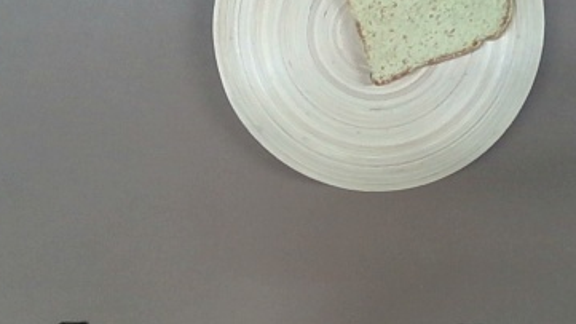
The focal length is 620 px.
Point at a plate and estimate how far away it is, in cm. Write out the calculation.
Pixel: (299, 88)
Edges: (214, 25), (543, 25)
Size in the image = 543 − 214 = 329 px
Physical size ≈ 30.1 cm
Distance = focal length × physical size ÷ size in the image = 620 × 30.1 ÷ 329 = 56.7 cm
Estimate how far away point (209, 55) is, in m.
0.616
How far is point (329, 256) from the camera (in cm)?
65.0
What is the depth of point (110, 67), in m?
0.619
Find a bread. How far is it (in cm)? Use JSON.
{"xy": [430, 0], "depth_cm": 56.3}
